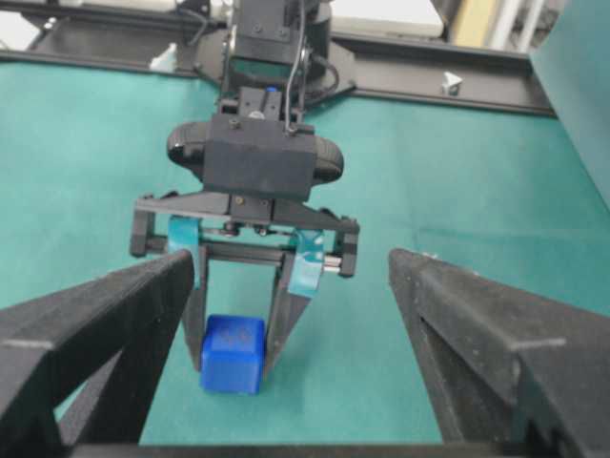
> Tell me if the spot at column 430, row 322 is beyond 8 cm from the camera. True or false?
True
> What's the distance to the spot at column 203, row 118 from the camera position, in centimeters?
67.1 cm
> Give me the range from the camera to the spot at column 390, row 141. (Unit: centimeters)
68.0 cm
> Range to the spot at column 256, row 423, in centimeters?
40.3 cm
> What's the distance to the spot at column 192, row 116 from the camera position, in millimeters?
670 mm
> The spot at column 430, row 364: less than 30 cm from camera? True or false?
True
